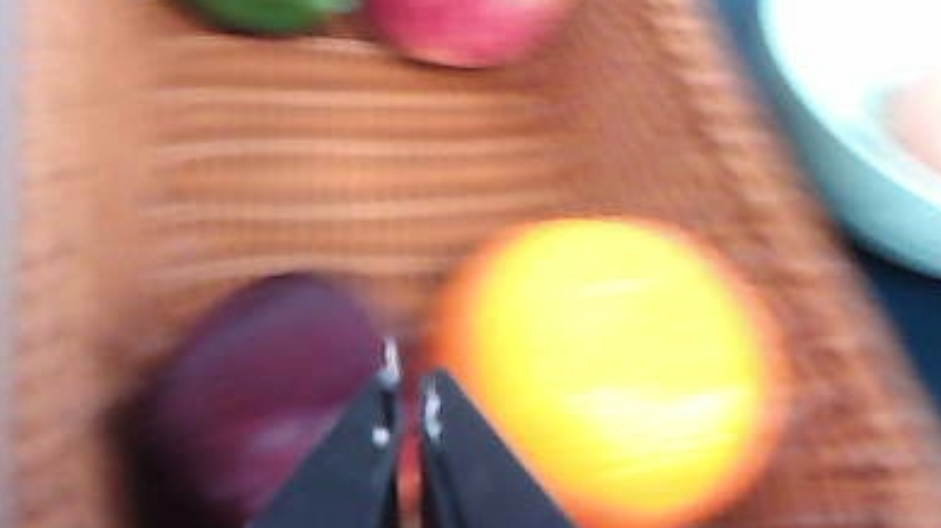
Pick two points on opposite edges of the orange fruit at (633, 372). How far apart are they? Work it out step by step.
Actual size ≈ 7.9 cm
Opposite edges: (505, 232), (742, 491)
Apparent size = sqrt((742 - 505)^2 + (491 - 232)^2) = 351 px
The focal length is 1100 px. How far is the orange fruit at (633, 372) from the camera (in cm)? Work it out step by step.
Distance from the camera = focal length * actual size / apparent size = 1100 * 7.9 / 351 = 24.8 cm
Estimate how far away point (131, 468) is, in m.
0.229
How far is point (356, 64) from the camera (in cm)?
36.9
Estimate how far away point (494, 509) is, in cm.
9.3
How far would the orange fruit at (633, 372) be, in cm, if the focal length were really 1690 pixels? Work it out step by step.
Distance from the camera = focal length * actual size / apparent size = 1690 * 7.9 / 351 = 38.0 cm
